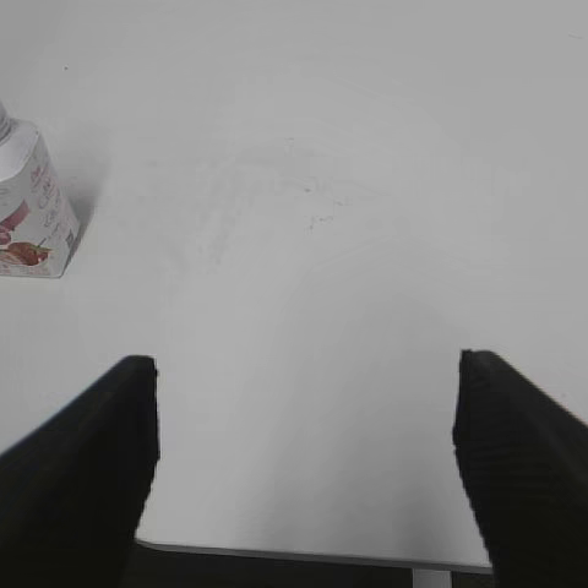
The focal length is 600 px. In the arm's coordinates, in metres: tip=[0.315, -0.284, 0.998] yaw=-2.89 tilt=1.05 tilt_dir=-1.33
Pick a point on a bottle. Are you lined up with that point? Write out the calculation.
Bottle: at (4, 210)
Where the gripper would land, going straight down: (294, 586)
Offset right in the image ~ -0.174 m
Offset up in the image ~ 0.194 m
Image right, in the arm's axes = (cos(yaw), sin(yaw)) = (cos(-2.89), sin(-2.89)) = (-0.969, -0.249)
Image up, in the arm's axes = (-sin(yaw), cos(yaw)) = (0.249, -0.969)
Move = offset right * image right + offset up * image up = -0.174 * (-0.969, -0.249) + 0.194 * (0.249, -0.969) = (0.217, -0.145) m
Target = tip + move = (0.315, -0.284) + (0.217, -0.145) = (0.532, -0.429) m
Length of the move = sqrt(0.217**2 + (-0.145)**2) = 0.261 m
Lined up (within 0.02 m)? 0.261 >= 0.02, so no
